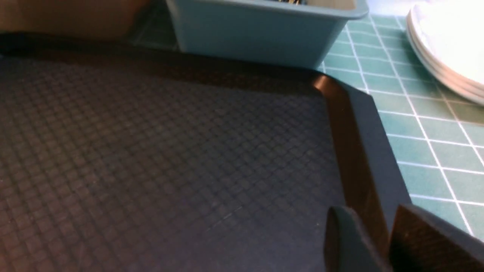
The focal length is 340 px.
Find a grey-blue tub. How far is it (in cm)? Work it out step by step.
Position in the image: (257, 33)
Endpoints: (175, 34), (338, 34)
Size in pixels = 338 - 175 = 163 px
Physical size ≈ 17.9 cm
Depth = focal length × physical size / size in pixels = 340 × 17.9 / 163 = 37.3 cm
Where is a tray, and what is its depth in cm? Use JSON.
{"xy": [355, 124], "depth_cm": 31.1}
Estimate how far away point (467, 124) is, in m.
0.384
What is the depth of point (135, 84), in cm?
36.3
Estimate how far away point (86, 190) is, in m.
0.258
